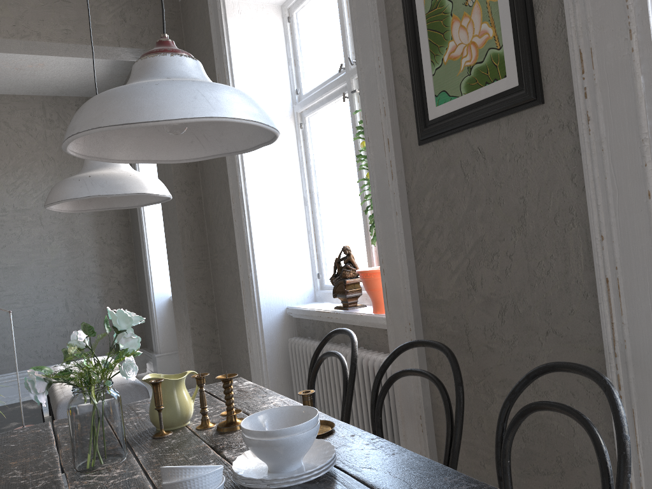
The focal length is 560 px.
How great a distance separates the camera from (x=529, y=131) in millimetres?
1504

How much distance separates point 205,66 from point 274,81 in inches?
23.8

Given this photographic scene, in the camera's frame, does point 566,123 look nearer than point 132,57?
Yes

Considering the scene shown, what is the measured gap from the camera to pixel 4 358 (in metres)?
6.02

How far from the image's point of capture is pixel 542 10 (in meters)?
1.43

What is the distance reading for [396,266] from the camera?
2044mm

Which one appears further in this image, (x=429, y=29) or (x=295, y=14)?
(x=295, y=14)

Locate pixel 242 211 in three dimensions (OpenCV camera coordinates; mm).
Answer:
(-641, -196, 3366)

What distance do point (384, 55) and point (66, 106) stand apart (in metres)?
5.68

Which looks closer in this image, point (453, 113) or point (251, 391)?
point (453, 113)

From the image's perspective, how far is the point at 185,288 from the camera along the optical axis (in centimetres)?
403

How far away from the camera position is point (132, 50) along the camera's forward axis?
3.98m

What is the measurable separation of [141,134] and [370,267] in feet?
5.61

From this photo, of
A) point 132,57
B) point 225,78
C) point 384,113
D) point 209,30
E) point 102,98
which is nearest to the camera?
point 102,98

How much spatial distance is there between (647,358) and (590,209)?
1.18 ft

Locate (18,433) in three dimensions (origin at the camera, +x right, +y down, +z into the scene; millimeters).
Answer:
(-1125, 643, 1914)

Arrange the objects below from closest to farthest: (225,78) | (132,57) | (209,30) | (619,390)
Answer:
(619,390) → (225,78) → (209,30) → (132,57)

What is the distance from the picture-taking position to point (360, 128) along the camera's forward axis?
2651 millimetres

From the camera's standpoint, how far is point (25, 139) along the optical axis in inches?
246

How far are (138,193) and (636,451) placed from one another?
4.87ft

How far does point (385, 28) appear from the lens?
1994 millimetres

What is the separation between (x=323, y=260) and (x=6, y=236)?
14.5ft

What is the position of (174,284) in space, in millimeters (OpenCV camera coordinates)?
(-1348, 309, 4315)
